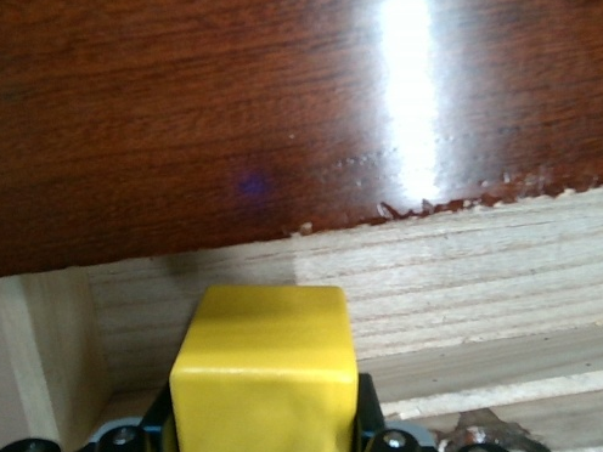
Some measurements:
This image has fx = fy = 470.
For this image, is the camera closer to the spot at column 399, row 417 or not, when compared with the spot at column 150, row 46? Answer yes or no.
no
The spot at column 598, row 108 is how far from the camera? Roughly is fine. Answer in a sentence.
It's 12cm away.
Which one is closer up, the spot at column 39, row 150 or the spot at column 563, row 365? Answer in a sentence.
The spot at column 39, row 150 is nearer the lens.
From the camera, how far is the spot at column 584, row 43? Roughly is fine. Answer in a sentence.
The spot at column 584, row 43 sits about 12cm away.
What's the depth of the spot at column 271, row 352 in this frame? Roughly is fine. Answer in a sentence.
The depth is 13cm.
So how far is the spot at column 598, row 108 from the spot at column 271, row 352? Roughly is fine. Tell me briefly.
approx 11cm
